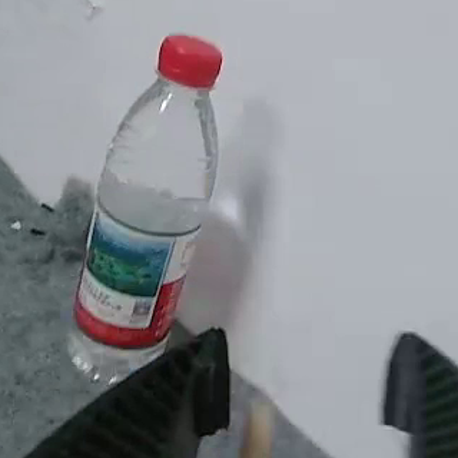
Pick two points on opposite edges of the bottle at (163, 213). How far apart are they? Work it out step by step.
Real span: about 6.0 cm
Endpoints: (95, 198), (205, 223)
Span in the image = sqrt((205 - 95)^2 + (223 - 198)^2) = 113 px
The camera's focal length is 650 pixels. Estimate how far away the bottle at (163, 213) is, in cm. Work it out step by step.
Distance from the camera = focal length * real span / span in the image = 650 * 6.0 / 113 = 34.5 cm
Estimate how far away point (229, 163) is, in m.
0.41
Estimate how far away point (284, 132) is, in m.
0.38
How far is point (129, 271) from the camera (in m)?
0.35
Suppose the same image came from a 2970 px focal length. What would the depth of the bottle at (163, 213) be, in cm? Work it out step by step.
Distance from the camera = focal length * real span / span in the image = 2970 * 6.0 / 113 = 157.7 cm
